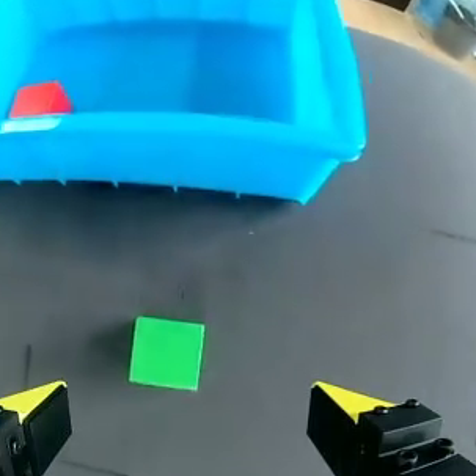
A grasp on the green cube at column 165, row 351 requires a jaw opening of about 3.1 centimetres.
